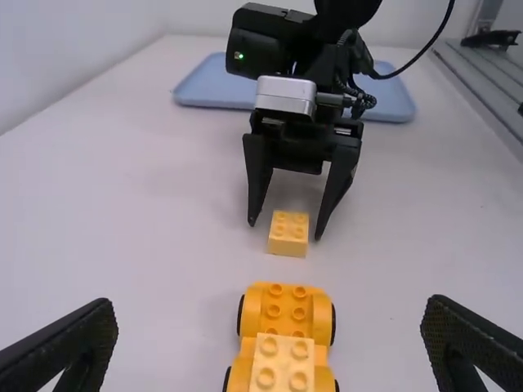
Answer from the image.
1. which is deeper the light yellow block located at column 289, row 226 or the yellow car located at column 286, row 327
The light yellow block.
